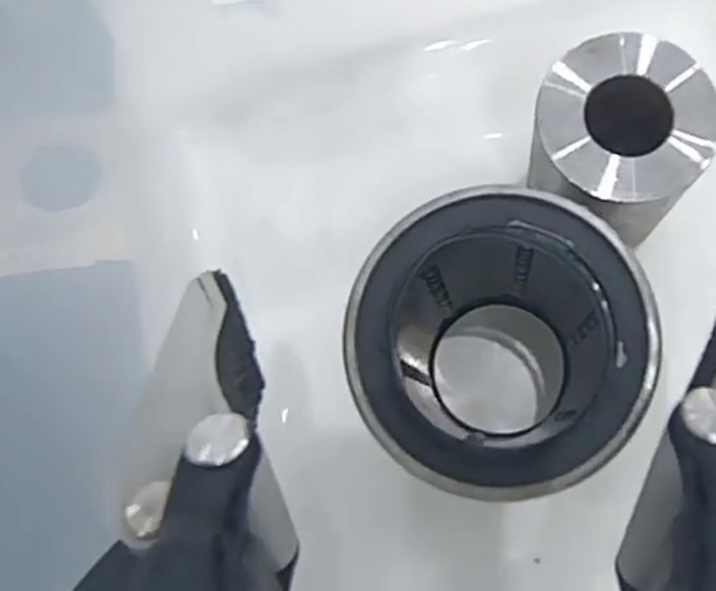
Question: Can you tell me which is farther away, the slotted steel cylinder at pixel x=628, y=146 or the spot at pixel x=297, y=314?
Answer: The spot at pixel x=297, y=314

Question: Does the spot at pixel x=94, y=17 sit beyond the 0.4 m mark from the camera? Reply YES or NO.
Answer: NO

